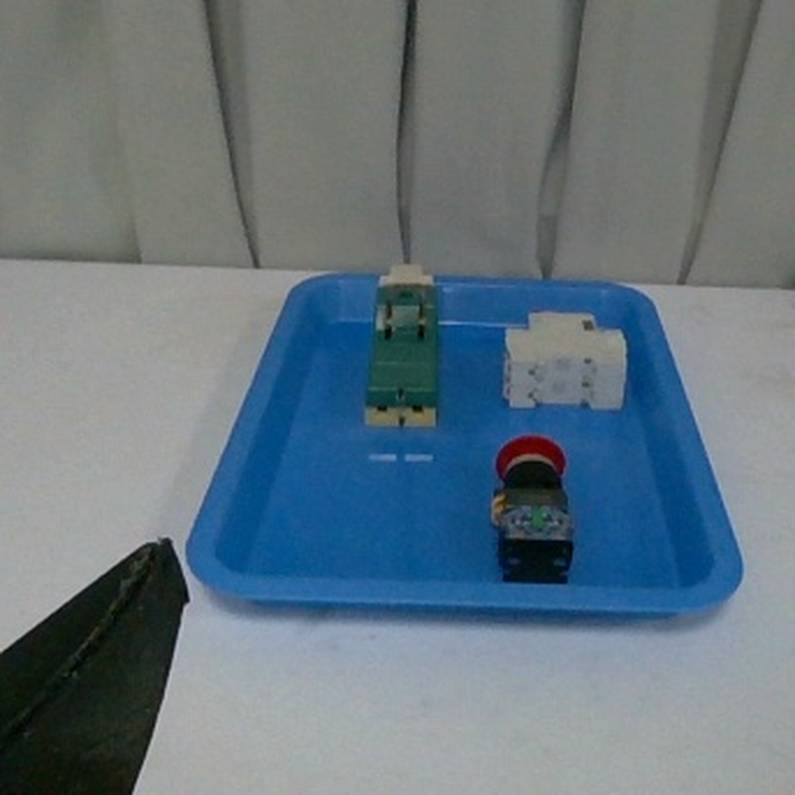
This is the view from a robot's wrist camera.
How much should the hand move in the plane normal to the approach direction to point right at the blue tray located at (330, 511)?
left 7.9 centimeters, down 25.4 centimeters
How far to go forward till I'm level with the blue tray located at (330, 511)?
~31.6 centimeters
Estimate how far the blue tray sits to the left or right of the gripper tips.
left 7.9 centimeters
